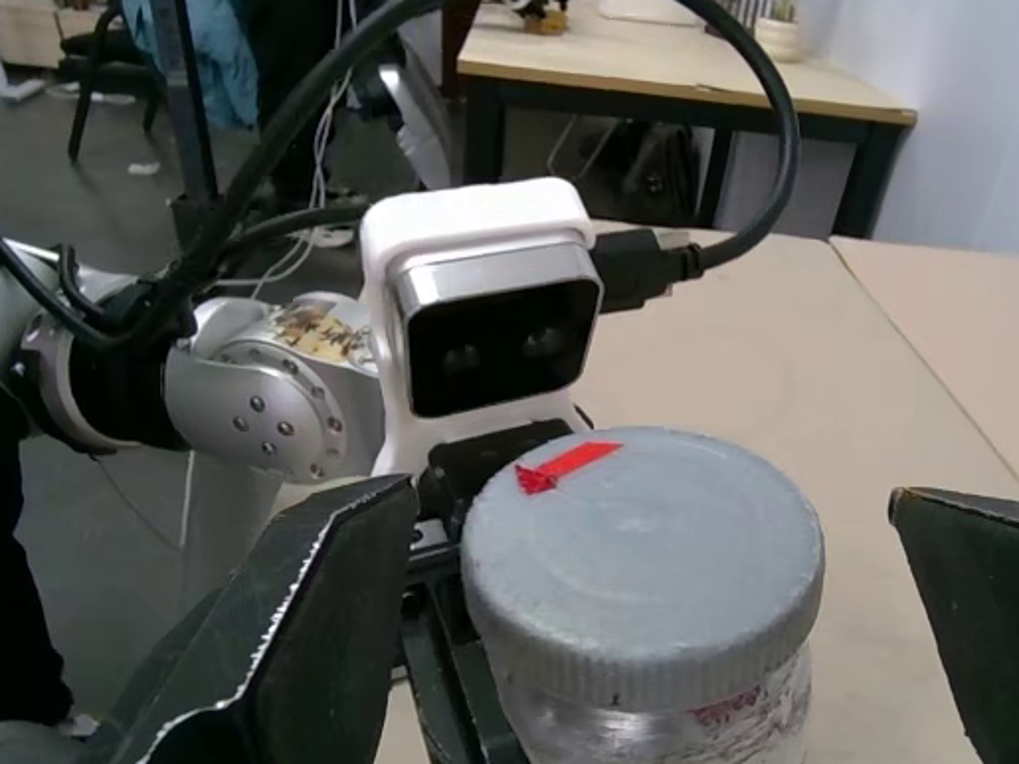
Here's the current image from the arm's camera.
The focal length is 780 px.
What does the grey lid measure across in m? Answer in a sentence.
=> The grey lid is approximately 0.046 metres in width.
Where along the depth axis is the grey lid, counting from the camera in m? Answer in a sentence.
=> The photo places the grey lid at a depth of 0.095 metres.
